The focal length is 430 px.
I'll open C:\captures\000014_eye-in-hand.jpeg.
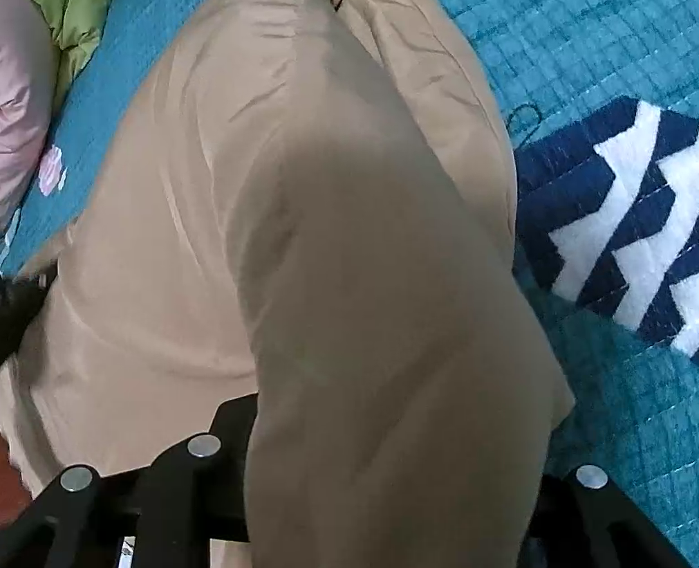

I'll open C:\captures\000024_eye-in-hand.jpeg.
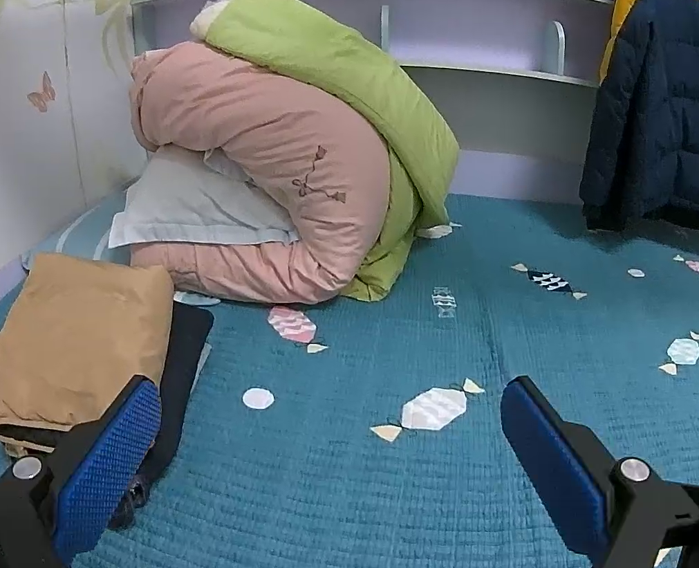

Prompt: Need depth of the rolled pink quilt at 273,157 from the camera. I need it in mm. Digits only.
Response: 668

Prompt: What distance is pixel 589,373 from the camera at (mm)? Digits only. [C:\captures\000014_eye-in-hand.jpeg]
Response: 105

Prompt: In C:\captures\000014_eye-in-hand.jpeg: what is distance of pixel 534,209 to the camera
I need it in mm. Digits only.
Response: 116

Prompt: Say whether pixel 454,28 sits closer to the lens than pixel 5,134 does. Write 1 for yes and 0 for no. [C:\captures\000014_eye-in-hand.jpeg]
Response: 1

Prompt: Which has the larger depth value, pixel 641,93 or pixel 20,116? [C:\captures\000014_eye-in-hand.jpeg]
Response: pixel 20,116

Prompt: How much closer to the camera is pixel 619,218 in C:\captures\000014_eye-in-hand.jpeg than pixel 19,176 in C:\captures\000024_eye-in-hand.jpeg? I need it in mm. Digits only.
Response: 622

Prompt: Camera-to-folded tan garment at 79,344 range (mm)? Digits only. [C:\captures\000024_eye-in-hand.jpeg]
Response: 414

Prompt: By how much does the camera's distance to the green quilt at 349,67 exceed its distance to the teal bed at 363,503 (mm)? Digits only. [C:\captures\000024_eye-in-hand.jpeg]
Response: 305

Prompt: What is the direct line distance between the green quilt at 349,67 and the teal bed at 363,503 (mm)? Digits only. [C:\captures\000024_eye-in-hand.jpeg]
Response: 723

